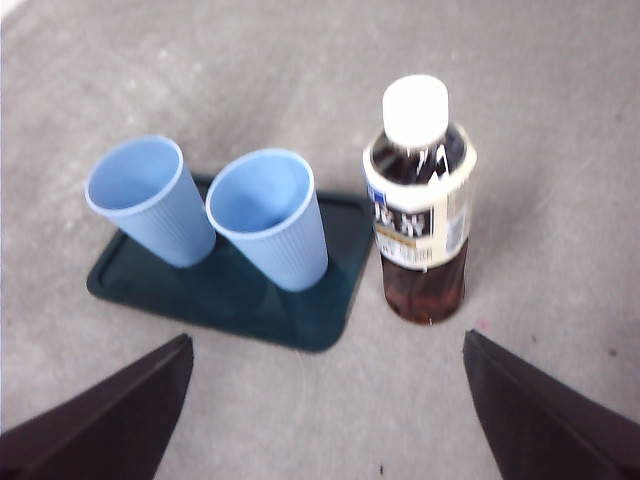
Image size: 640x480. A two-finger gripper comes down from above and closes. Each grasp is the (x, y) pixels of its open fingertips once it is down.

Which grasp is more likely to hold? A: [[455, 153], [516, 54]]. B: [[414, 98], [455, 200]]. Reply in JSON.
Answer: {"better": "B", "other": "finger_hits_object"}

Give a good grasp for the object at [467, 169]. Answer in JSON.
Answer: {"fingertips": [[345, 164], [496, 137]]}

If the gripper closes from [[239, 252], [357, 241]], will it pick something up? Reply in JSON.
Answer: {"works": false, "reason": "finger_hits_object"}

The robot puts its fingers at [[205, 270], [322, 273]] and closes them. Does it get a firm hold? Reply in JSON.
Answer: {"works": false, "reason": "slips"}

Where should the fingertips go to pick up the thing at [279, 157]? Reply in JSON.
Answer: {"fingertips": [[213, 235], [326, 230]]}

